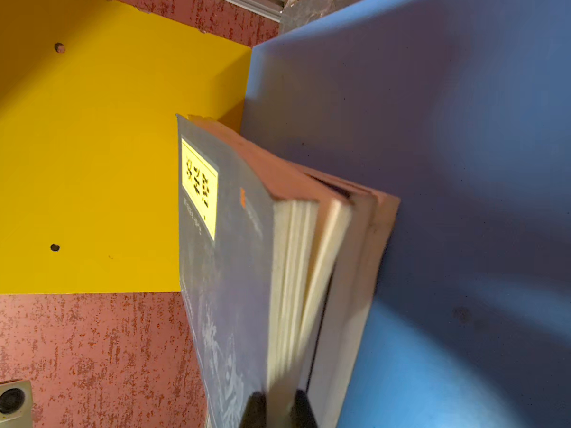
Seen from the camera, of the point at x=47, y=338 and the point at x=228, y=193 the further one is the point at x=47, y=338.
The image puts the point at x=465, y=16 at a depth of ninety-nine millimetres.
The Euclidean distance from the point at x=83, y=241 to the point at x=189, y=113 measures one hundred twenty-five millimetres.
